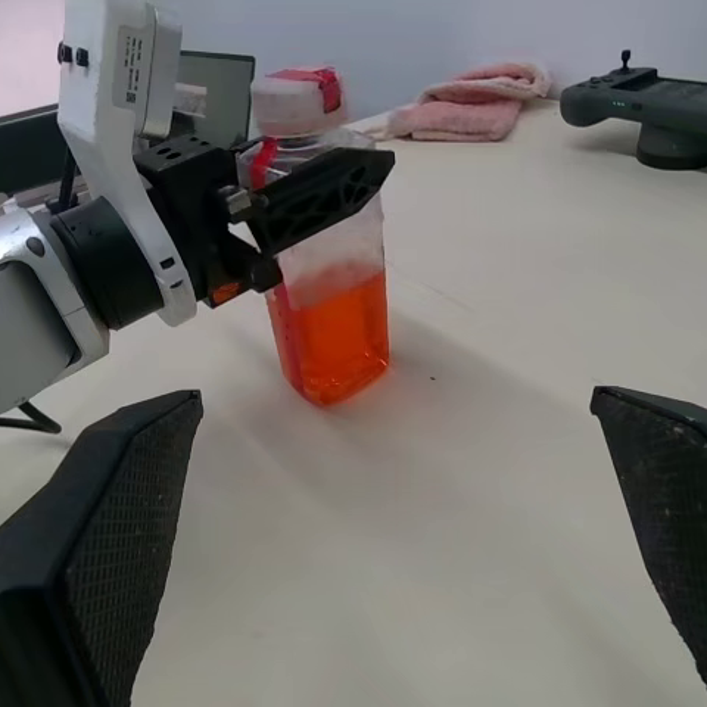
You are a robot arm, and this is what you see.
Determine whether the white cap is narrower than 0.02 m. Answer in JSON.
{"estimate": false}
Which is farther from the spot the photo was taken from, the bottle or the white cap? Answer in JSON.
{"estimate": "bottle"}
